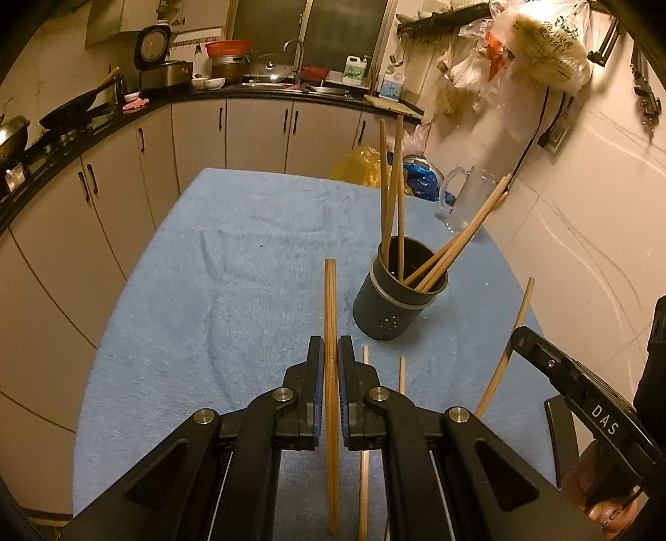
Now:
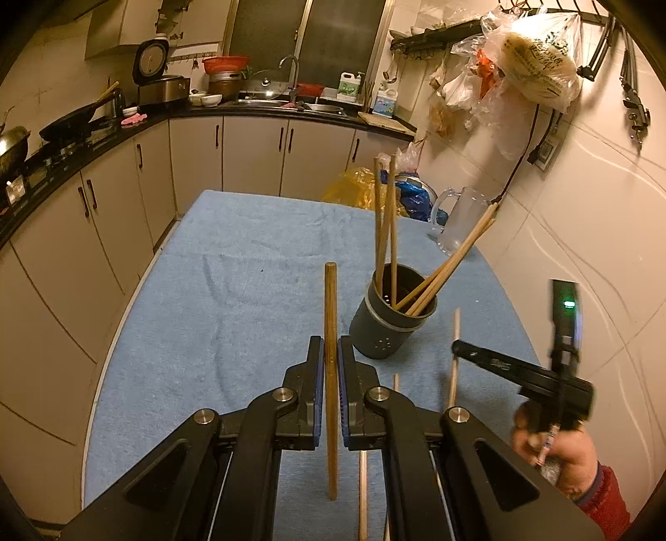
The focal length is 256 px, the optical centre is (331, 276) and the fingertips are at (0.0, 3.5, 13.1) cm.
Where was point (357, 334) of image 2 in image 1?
[361, 313]
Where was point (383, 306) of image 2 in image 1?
[390, 280]
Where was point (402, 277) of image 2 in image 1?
[410, 252]
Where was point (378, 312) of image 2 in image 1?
[384, 287]
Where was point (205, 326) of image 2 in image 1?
[199, 304]
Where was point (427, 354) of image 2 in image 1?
[436, 336]
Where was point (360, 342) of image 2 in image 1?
[364, 322]
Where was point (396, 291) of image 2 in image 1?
[403, 265]
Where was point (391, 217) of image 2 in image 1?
[398, 190]
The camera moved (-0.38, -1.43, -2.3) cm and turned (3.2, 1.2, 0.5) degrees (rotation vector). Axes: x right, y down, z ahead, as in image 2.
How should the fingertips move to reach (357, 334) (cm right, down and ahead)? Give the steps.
Same point in image 1: (361, 313)
Lens distortion: small
With the camera's turn undone = (361, 313) rotated by (-3.2, -1.2, -0.5) degrees = (356, 327)
Disparity in y = 327 - 334 = -7 px, too small to triangulate
Depth: about 31.7 cm
Right of the camera = (x - centre x) * depth / focal length = (357 - 331) * 31.7 / 256 = 3.2 cm
Down from the camera = (y - centre y) * depth / focal length = (334 - 276) * 31.7 / 256 = 7.2 cm
Offset = (right, down, depth) - fingertips = (3.2, 7.2, 31.7) - (0.0, 3.5, 13.1) = (3.2, 3.7, 18.6) cm
Between the fingers? no
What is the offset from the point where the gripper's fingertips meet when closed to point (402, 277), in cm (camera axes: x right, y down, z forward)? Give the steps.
Same point in image 1: (410, 252)
Lens distortion: too large to triangulate
Depth: about 30.9 cm
Right of the camera: about 8.8 cm
Down from the camera: about 0.1 cm
Offset = (right, down, depth) - fingertips = (8.8, 0.1, 30.9) - (0.0, 3.5, 13.1) = (8.8, -3.4, 17.8) cm
Between the fingers? no
